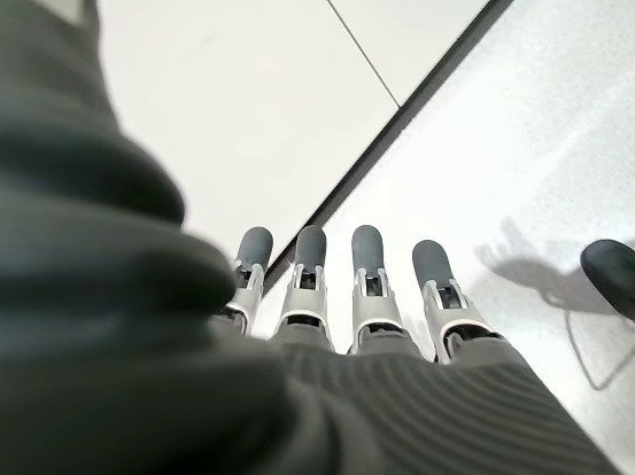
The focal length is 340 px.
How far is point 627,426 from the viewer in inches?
17.20

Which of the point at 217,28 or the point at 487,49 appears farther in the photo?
the point at 487,49

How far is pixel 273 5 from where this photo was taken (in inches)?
16.40

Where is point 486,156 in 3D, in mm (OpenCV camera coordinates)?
(286, -138, 588)

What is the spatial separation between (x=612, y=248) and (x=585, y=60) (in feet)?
0.991

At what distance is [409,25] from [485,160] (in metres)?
0.250

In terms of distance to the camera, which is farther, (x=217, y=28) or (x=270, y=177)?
(x=270, y=177)

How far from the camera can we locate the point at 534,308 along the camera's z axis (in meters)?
0.517

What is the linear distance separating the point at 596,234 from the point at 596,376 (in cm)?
19.6

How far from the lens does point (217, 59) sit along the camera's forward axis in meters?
0.431

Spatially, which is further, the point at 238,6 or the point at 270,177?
the point at 270,177

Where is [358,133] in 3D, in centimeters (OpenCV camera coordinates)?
(7.3, -18.5, 60.9)

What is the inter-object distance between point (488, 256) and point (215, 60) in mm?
498

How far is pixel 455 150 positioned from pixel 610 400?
428 millimetres

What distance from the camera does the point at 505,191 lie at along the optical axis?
56.3 cm

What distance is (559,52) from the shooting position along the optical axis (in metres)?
0.561

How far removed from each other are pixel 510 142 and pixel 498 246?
0.571ft

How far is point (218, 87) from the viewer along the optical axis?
0.455 metres

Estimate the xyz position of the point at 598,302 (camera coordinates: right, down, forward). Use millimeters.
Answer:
(389, 90, 481)

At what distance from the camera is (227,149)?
522 millimetres

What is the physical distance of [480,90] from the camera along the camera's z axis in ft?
2.013
